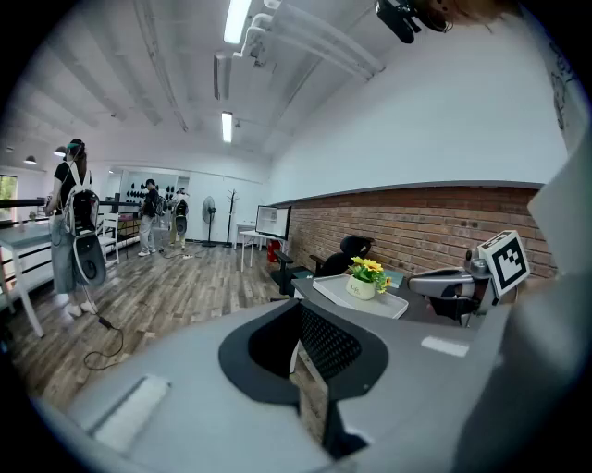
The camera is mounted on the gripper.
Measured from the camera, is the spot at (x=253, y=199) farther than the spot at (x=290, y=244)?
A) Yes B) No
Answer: A
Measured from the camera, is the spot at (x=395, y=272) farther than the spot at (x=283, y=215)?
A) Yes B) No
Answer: B
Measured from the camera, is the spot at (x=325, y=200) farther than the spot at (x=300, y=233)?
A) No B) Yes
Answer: A
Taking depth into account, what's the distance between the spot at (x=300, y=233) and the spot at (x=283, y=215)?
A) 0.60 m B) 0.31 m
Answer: A
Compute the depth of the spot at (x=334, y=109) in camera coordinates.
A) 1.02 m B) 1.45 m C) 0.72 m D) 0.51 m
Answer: B
